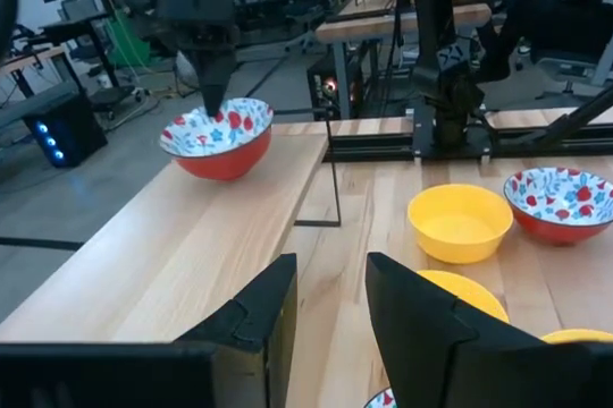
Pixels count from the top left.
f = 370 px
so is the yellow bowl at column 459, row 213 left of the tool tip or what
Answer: No
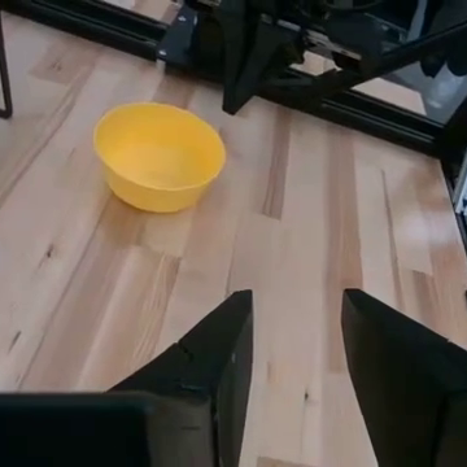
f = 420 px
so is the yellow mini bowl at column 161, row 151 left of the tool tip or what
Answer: Yes
